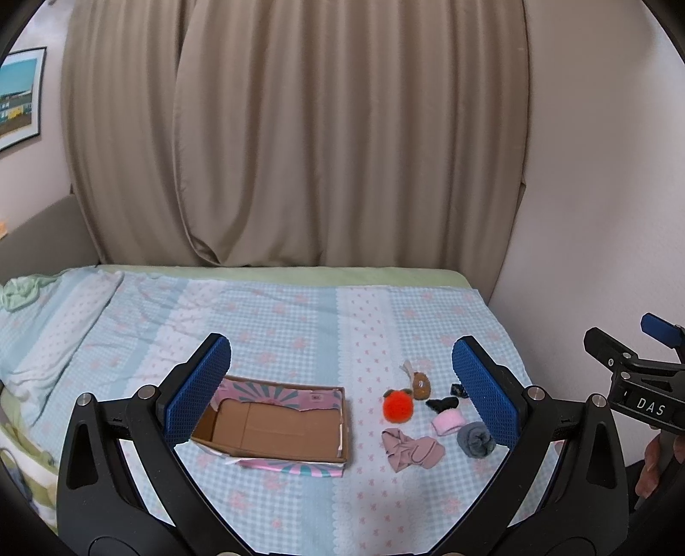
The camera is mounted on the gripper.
Give an estimate of the distance between the spot at pixel <408, 338> and the spot at pixel <124, 290>. Report lengths in cm. Digits only. 128.3
depth from camera for the spot at pixel <489, 274>
Report lengths in cm. Digits only. 104.4
Where in the image do you see a beige curtain, and how far from the camera (in cm)? <300, 141>, 78.0 cm
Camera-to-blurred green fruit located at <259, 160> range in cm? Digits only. no blurred green fruit in this image
Of the bed located at <300, 317> and the spot at pixel <350, 107>, which lies nearer to the camera? spot at pixel <350, 107>
